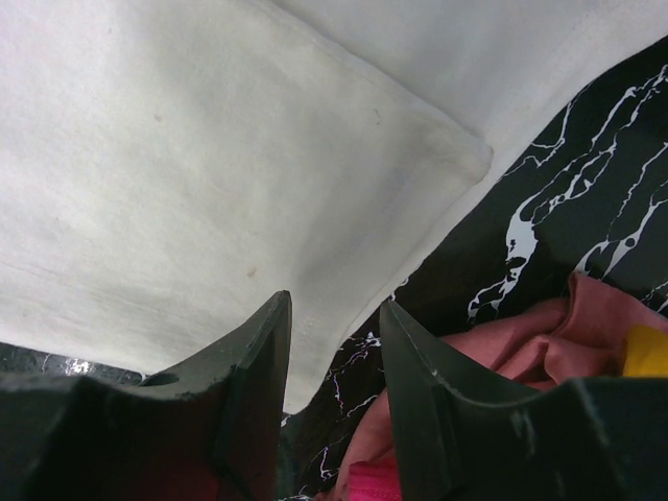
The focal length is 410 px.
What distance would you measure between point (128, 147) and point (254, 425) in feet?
0.291

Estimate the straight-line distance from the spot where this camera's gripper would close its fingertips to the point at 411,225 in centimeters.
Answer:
4.4

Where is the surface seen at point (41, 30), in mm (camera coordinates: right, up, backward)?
(-74, 56, -101)

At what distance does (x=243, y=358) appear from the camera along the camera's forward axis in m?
0.089

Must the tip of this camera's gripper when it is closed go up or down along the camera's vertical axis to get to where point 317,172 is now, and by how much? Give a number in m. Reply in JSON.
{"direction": "up", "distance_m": 0.047}

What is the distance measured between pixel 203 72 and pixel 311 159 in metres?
0.041

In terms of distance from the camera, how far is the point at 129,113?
0.380 feet

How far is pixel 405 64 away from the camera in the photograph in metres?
0.125

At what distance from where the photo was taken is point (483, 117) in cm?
14.1

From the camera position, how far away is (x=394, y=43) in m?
0.121

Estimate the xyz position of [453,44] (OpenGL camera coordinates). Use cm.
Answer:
(3.5, 6.5, -12.4)

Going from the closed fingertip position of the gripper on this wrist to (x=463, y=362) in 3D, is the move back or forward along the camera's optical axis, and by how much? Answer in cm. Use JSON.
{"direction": "back", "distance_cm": 6.2}

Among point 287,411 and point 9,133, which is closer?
point 9,133

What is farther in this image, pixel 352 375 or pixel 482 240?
pixel 352 375

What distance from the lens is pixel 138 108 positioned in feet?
0.379

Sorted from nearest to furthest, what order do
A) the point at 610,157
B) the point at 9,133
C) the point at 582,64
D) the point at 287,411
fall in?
1. the point at 9,133
2. the point at 582,64
3. the point at 610,157
4. the point at 287,411

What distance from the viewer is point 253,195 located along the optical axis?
139mm

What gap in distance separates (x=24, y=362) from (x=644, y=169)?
26.8cm

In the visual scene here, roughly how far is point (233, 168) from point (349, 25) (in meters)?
0.055

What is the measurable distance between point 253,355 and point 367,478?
0.139 metres

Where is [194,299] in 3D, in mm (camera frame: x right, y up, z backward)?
(-56, -17, -160)

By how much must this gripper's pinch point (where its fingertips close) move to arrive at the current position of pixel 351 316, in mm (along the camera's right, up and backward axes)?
(8, -8, -33)

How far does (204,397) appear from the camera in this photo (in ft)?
0.198

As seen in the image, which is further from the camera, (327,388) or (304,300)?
(327,388)

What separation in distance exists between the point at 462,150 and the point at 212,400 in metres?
0.121

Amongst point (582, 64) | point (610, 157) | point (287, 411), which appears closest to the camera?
point (582, 64)

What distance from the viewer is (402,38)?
0.120 m
